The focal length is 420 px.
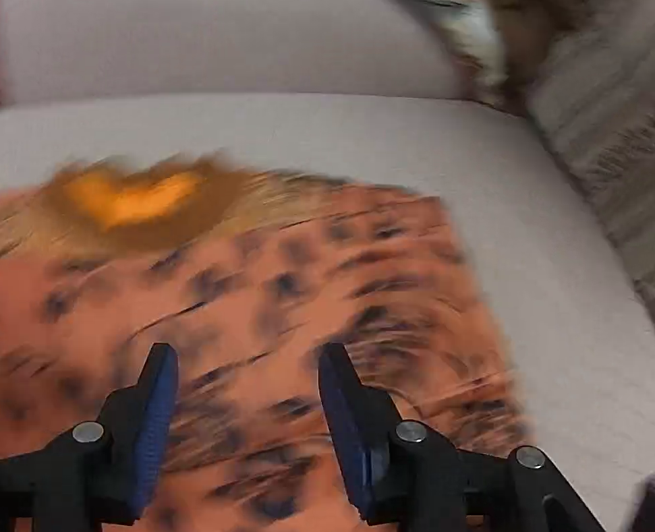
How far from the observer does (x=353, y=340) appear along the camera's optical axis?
0.26 m

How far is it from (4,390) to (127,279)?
100 millimetres

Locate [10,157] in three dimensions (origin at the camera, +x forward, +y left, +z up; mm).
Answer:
(269, 263, 92)

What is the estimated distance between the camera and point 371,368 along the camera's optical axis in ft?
0.82

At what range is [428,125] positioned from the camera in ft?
1.67

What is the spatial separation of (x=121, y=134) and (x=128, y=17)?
12.3 centimetres

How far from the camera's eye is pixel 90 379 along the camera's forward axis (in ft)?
0.59

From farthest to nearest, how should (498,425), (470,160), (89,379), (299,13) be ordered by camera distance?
(470,160) > (299,13) > (498,425) > (89,379)

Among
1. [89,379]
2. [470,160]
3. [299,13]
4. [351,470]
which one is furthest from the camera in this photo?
[470,160]

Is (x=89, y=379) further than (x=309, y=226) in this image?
No

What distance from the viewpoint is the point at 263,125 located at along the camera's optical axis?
401 millimetres

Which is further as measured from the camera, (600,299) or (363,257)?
(600,299)

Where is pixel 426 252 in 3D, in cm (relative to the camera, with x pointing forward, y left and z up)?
(32.9, -8.0, 1.0)

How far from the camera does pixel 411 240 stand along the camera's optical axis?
1.086 ft

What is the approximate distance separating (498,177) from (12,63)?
0.56 m

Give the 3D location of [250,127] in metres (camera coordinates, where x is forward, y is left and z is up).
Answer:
(0.391, 0.073, 0.136)

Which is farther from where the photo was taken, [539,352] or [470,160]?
[470,160]

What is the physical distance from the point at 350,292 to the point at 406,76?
0.37 m

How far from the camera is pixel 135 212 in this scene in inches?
10.12

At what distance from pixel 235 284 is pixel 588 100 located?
596mm

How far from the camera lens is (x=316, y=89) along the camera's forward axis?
18.57 inches

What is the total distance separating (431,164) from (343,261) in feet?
0.71

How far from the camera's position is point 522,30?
1.733 ft
